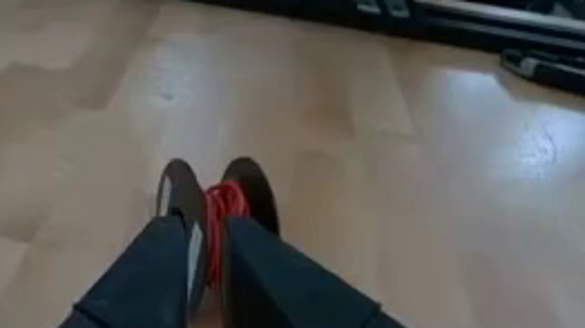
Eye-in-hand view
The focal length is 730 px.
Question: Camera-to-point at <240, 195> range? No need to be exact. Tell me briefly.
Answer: About 33cm from the camera.

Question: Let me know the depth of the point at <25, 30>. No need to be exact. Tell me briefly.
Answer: Depth: 56cm.

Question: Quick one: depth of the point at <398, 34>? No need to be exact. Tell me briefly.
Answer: Looks like 74cm.

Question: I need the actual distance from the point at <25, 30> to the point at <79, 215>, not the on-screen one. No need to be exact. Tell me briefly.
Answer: About 26cm apart.

